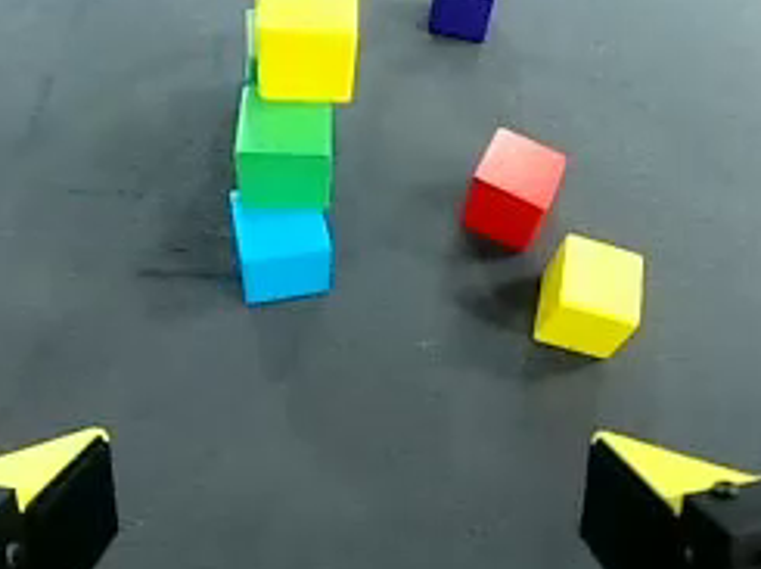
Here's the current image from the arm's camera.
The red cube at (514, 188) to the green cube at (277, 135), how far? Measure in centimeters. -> 9.0
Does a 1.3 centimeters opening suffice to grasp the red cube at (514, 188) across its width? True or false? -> false
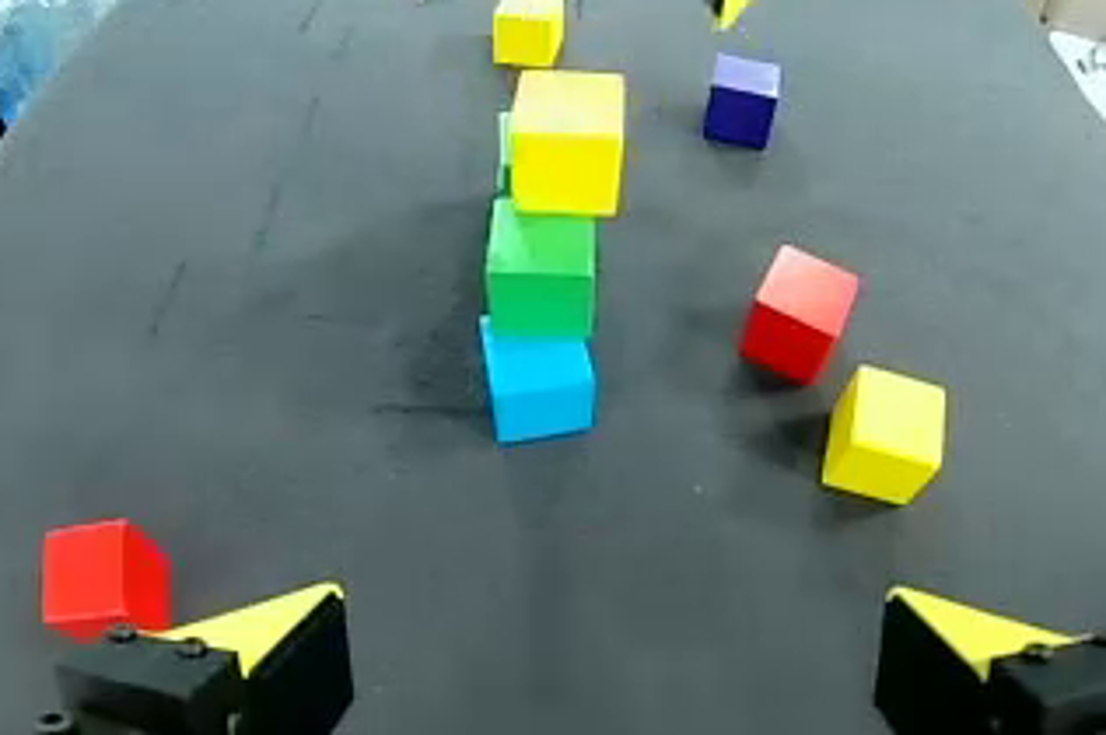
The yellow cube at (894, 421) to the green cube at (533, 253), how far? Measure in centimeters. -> 11.9
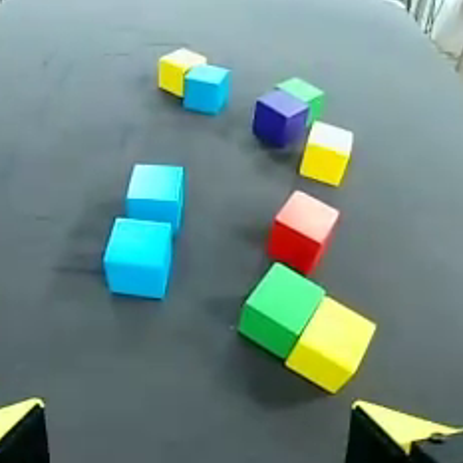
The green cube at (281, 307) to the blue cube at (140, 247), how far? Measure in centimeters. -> 7.6
